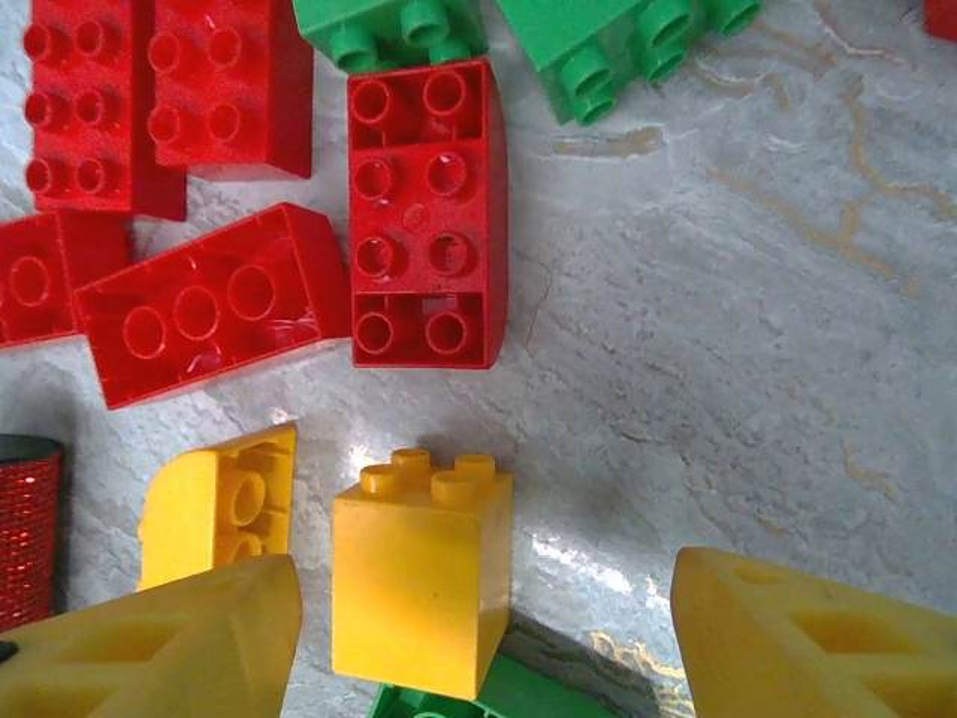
Q: The long yellow lego at pixel (217, 504) lands on which side, right or left, if the image is flipped top-to-bottom?
A: left
Q: If you scatter-plot the objects' pixel coordinates on matplotlib's default y-up axes without inverting them, which of the red lego at pixel (426, 127) or the long yellow lego at pixel (217, 504) is plotted lower?
A: the red lego
Q: Suppose the green brick at pixel (367, 36) leans over sideways onto the long yellow lego at pixel (217, 504). Which side of the green brick at pixel (367, 36) should be propped, left or right, camera's view?
A: left
